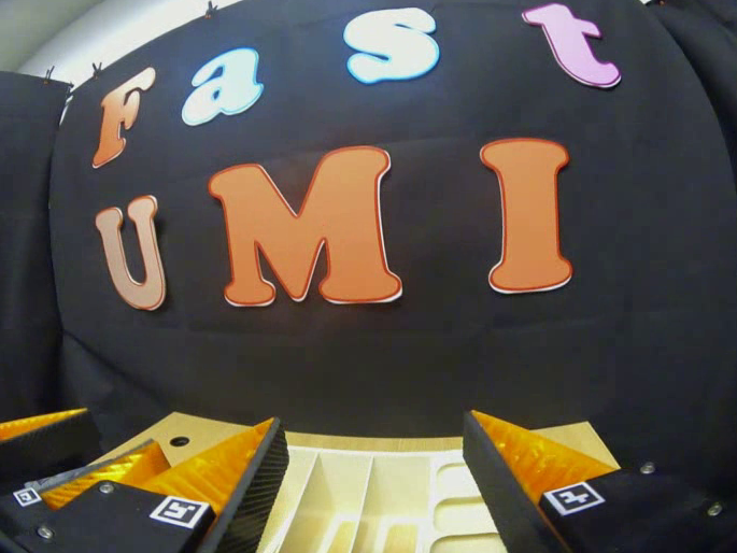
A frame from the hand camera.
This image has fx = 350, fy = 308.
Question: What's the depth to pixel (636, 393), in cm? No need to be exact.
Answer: 57 centimetres

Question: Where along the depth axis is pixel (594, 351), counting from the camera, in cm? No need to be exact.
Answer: 58 centimetres

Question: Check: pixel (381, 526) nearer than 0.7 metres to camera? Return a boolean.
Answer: True

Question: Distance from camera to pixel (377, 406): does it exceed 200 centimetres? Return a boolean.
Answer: False

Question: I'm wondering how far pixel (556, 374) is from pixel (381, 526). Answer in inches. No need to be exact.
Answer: 18 inches

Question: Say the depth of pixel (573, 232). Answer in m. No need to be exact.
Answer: 0.54 metres

